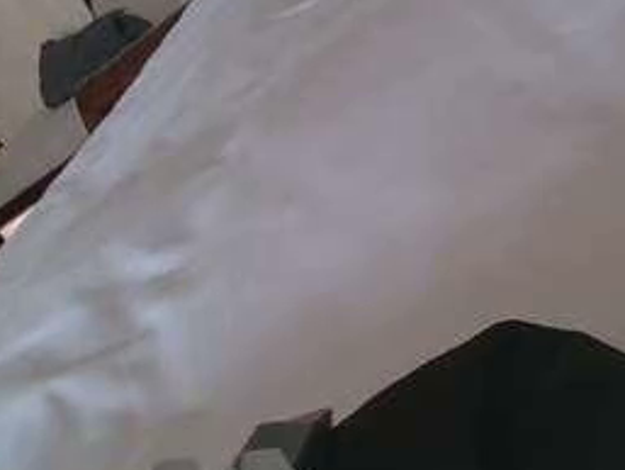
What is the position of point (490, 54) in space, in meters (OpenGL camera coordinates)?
(0.074, 0.074, -0.389)

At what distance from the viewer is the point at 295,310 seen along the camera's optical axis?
35.7 centimetres

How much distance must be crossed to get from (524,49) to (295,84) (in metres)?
0.191

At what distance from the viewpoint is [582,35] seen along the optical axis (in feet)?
1.134

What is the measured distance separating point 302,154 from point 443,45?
0.083 meters

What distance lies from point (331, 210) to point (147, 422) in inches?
4.28

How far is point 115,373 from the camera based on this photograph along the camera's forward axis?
16.78 inches

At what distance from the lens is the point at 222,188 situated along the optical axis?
19.38 inches

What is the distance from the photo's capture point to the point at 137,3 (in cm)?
377.6

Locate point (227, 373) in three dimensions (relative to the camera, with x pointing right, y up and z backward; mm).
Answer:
(-30, -51, -360)

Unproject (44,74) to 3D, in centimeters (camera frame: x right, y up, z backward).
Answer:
(-101.0, 61.6, -382.3)

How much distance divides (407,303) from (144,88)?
687 millimetres

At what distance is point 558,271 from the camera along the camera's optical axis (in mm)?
260

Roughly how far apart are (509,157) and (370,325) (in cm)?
7.5

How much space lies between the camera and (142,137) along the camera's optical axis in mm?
731

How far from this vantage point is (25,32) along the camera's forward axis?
412.7cm

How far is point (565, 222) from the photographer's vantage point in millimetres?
274
